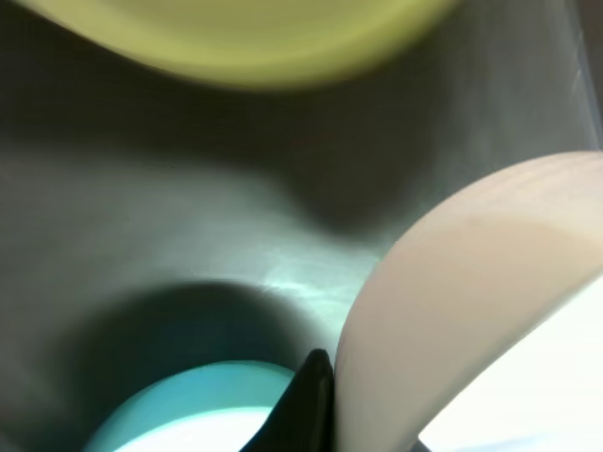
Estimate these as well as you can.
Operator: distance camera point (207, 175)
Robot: The depth is 15.7cm.
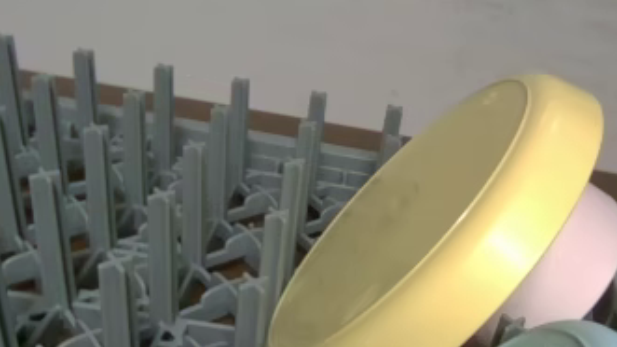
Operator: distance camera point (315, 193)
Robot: The depth is 46.0cm.
